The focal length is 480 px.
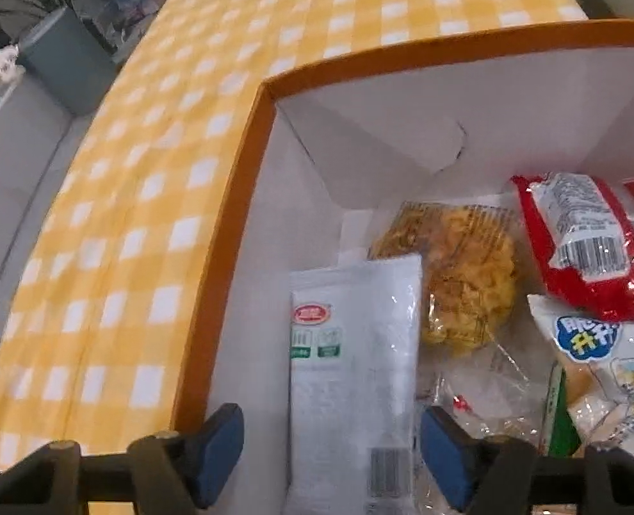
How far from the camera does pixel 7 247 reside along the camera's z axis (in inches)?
54.67

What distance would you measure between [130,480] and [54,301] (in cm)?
38.2

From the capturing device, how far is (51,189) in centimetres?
146.4

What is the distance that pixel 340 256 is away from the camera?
28.8cm

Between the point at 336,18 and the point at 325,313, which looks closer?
the point at 325,313

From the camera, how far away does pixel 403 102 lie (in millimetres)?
225

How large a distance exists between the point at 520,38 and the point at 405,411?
0.166 metres

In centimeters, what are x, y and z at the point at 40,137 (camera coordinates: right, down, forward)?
(-103.8, -47.0, 155.8)

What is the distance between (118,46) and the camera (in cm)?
197.2

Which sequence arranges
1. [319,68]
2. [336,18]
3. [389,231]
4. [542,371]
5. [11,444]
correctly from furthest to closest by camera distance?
[336,18] → [11,444] → [389,231] → [319,68] → [542,371]

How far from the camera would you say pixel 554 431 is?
162 mm

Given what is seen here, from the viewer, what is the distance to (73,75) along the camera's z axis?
1.529m

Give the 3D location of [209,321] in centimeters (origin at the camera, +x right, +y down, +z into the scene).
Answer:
(-3.7, 2.2, 16.3)

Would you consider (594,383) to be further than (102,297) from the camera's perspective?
No

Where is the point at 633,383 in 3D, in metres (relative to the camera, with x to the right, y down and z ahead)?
(0.121, 0.046, 0.150)

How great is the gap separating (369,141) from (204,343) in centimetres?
14.4

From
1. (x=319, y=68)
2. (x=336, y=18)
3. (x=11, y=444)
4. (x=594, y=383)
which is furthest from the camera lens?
(x=336, y=18)

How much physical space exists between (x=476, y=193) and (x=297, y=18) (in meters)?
0.343

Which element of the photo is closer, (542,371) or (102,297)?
(542,371)

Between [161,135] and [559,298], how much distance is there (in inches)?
16.24

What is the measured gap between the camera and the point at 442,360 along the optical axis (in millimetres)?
203

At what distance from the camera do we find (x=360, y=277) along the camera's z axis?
208 millimetres

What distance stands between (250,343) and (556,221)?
148mm
